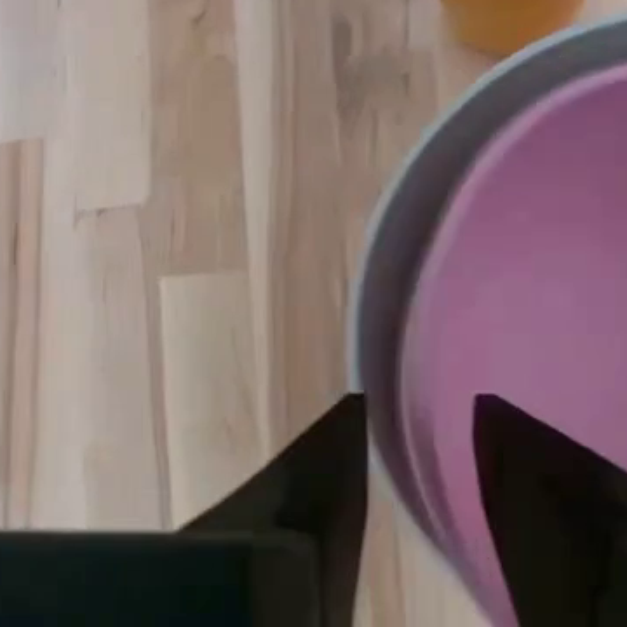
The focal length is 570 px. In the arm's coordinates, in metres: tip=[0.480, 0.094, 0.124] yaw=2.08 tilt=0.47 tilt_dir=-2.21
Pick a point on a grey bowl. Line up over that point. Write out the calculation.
Grey bowl: at (391, 298)
Spot straight below the gripper: (436, 402)
Error right in the image ≈ -0.012 m
Error up in the image ≈ 0.026 m
Image right, in the arm's axes = (cos(yaw), sin(yaw)) = (cos(2.08), sin(2.08)) = (-0.487, 0.873)
Image up, in the arm's axes = (-sin(yaw), cos(yaw)) = (-0.873, -0.487)
Move = error right × image right + error up × image up = -0.012 × (-0.487, 0.873) + 0.026 × (-0.873, -0.487) = (-0.017, -0.023) m
New position = tip + move = (0.480, 0.094) + (-0.017, -0.023) = (0.463, 0.071) m
Distance to move = √((-0.017)² + (-0.023)²) = 0.029 m
Lined up before moving (within 0.02 m)? 0.029 ≥ 0.02, so no
